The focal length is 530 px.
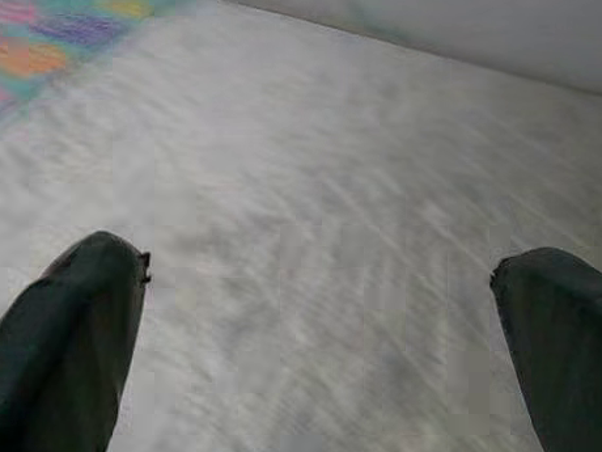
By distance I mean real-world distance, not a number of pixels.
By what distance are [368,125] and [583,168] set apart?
1.268ft

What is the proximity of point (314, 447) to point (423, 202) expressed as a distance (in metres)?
0.427

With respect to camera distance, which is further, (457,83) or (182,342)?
(457,83)

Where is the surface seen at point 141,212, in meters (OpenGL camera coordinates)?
(-0.198, 0.015, -0.648)

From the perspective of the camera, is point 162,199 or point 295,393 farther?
point 162,199

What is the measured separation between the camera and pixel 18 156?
696 mm

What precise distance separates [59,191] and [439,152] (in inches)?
23.36

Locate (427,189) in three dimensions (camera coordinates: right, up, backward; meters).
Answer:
(0.188, 0.053, -0.804)

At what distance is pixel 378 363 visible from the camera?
53.3cm

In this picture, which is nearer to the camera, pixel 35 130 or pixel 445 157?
pixel 35 130

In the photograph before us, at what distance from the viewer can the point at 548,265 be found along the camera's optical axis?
91 millimetres

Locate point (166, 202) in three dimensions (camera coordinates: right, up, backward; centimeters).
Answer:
(-17.3, 2.9, -67.1)

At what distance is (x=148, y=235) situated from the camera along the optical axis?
2.027 ft

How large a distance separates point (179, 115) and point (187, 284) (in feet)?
1.229

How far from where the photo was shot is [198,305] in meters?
0.547

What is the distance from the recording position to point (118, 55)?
97.9 centimetres

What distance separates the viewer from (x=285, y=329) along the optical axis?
0.543 m

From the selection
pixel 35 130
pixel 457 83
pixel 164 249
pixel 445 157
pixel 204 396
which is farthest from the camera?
pixel 457 83

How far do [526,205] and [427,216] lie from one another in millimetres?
185

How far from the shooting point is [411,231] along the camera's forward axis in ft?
2.348

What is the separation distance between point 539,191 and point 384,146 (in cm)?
25.7

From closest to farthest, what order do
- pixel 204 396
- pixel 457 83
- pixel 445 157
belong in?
pixel 204 396
pixel 445 157
pixel 457 83

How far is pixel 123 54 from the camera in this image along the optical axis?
98.2cm
